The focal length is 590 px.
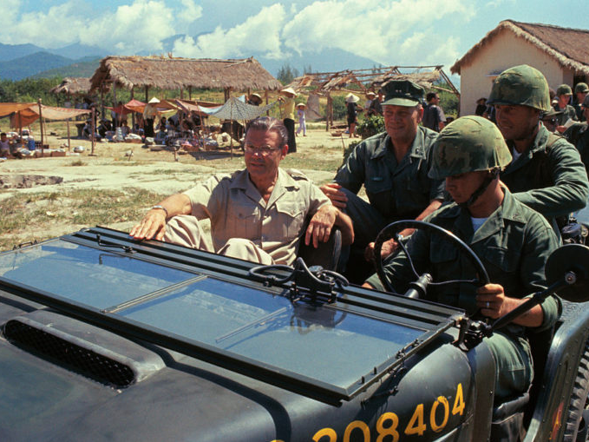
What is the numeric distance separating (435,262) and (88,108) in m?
29.4

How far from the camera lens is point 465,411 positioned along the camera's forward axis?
6.06ft

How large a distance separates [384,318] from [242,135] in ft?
70.4

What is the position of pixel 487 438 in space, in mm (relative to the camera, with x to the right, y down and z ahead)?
(662, 743, 2021)

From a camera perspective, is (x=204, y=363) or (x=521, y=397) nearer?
(x=204, y=363)

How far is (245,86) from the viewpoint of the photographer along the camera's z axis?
87.1ft

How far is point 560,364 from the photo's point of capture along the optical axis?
2371 millimetres

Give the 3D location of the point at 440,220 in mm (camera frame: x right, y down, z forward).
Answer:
(678, -4, 2749)

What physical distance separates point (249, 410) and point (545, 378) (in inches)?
56.3

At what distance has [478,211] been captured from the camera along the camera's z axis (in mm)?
2591

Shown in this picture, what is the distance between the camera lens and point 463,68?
74.7 feet

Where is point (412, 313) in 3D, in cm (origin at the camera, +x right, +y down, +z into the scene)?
(37, 29, 185)

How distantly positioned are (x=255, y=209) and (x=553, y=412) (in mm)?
1987

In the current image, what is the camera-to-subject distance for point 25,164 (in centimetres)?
1690

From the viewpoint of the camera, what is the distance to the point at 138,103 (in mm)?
26767

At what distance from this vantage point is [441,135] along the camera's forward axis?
96.2 inches

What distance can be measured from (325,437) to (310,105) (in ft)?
124

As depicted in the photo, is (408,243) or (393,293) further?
(408,243)

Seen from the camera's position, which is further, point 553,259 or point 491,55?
point 491,55

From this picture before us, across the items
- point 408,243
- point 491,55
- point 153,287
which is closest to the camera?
point 153,287

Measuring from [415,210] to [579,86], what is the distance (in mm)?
8582

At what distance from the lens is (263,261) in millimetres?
3153

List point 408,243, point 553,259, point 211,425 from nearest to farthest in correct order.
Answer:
point 211,425
point 553,259
point 408,243
